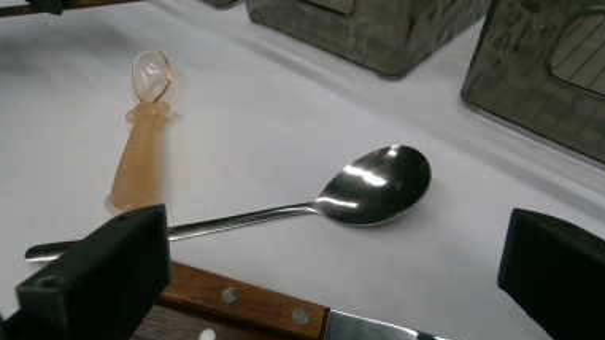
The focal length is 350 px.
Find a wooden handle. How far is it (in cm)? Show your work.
Pixel: (200, 291)
Edges: (239, 321), (248, 285)
Apparent span = sqrt((248 - 239)**2 + (321 - 285)**2) = 37 px
True span ~ 1.3 cm
Distance = focal length * true span / apparent span = 350 * 1.3 / 37 = 12.3 cm
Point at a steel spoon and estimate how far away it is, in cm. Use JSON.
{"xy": [378, 186], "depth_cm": 14.4}
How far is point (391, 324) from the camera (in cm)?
12.3
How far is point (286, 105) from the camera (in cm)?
21.0
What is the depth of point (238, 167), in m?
0.18
